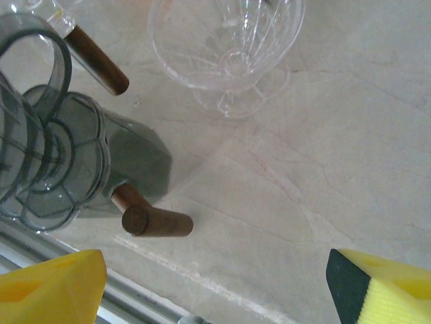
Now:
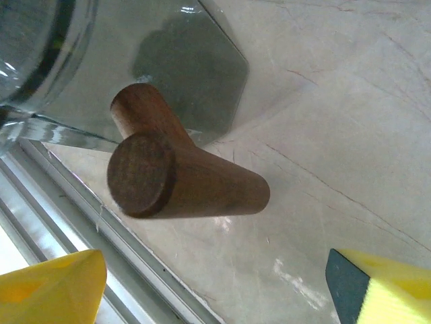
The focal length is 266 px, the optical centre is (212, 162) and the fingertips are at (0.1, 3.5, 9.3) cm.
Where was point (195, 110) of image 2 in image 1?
[148, 187]
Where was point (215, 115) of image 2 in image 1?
[158, 187]
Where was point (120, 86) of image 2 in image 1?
[115, 186]
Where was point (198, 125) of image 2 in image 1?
[150, 194]
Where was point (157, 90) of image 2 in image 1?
[130, 185]
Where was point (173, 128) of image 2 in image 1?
[142, 201]
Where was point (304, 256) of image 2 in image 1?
[219, 254]
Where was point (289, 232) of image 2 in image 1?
[209, 242]
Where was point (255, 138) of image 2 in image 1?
[181, 194]
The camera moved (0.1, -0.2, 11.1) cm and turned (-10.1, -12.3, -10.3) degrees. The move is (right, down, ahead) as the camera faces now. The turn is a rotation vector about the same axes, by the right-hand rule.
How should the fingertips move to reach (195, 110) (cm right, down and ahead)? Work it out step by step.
Same point in image 1: (148, 187)
Lens distortion: small
With the camera's turn undone = (148, 187) rotated by (10.1, 12.3, 10.3) degrees = (207, 134)
Shift in y = 134 - 110 = 24 px
Pixels from centre = 134 - 162 = -28 px
Depth = (focal length * move down - pixels from centre * move ahead) / shift = (266 * (-0.2) - (-28) * 11.1) / 24 = (-53.2 - (-310.8)) / 24 = 257.6 / 24 = 10.7 cm
Right of the camera = (x - centre x) * depth / focal length = (195 - 212) * 10.7 / 266 = -0.7 cm
Down from the camera = (y - centre y) * depth / focal length = (110 - 162) * 10.7 / 266 = -2.1 cm
Offset = (right, down, depth) - fingertips = (-0.7, -2.1, 10.7) - (0.1, 3.5, 9.3) = (-0.8, -5.6, 1.4) cm
Between the fingers? no
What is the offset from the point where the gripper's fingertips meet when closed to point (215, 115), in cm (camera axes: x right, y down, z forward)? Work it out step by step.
Same point in image 1: (158, 187)
Lens distortion: small
With the camera's turn undone = (158, 187) rotated by (10.1, 12.3, 10.3) degrees = (216, 135)
Shift in y = 135 - 115 = 20 px
Pixels from centre = 135 - 162 = -27 px
Depth = (focal length * move down - pixels from centre * move ahead) / shift = (266 * (-0.2) - (-27) * 11.1) / 20 = (-53.2 - (-299.7)) / 20 = 246.5 / 20 = 12.3 cm
Right of the camera = (x - centre x) * depth / focal length = (215 - 212) * 12.3 / 266 = 0.1 cm
Down from the camera = (y - centre y) * depth / focal length = (115 - 162) * 12.3 / 266 = -2.2 cm
Offset = (right, down, depth) - fingertips = (0.1, -2.2, 12.3) - (0.1, 3.5, 9.3) = (0.0, -5.7, 3.0) cm
Between the fingers? no
